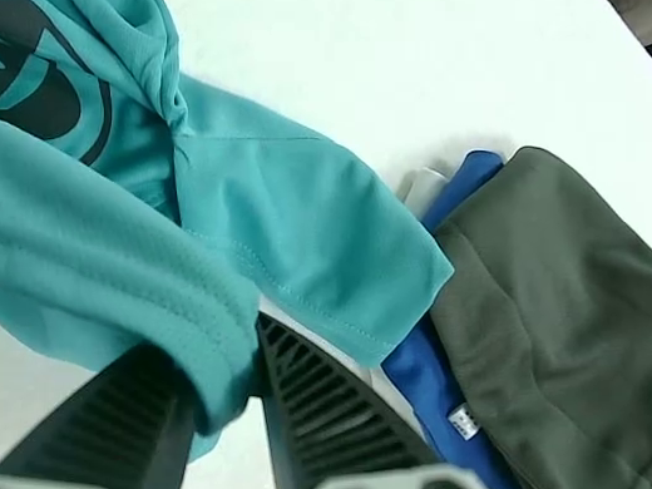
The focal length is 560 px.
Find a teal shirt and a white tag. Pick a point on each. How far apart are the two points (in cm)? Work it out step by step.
Teal shirt: pixel (113, 203), depth ≈ 11.9 cm
White tag: pixel (459, 418), depth ≈ 24.4 cm
Gap in the image plane ≈ 14.2 cm
Depth gap = 24.4 - 11.9 = 12.5 cm
Straight-line distance = √(gap in the image plane² + depth gap²) = √(14.2² + 12.5²) = 18.9 cm
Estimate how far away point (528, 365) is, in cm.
24.5
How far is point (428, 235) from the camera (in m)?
0.230
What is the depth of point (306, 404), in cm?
9.9
